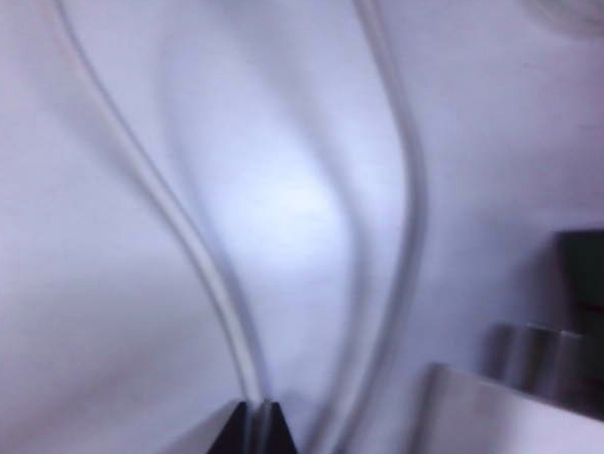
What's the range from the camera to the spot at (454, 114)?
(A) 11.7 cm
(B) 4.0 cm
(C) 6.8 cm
(A)
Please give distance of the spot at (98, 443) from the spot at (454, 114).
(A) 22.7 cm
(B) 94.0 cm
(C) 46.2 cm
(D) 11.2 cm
(D)
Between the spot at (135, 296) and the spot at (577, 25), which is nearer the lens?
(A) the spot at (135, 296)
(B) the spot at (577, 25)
(A)
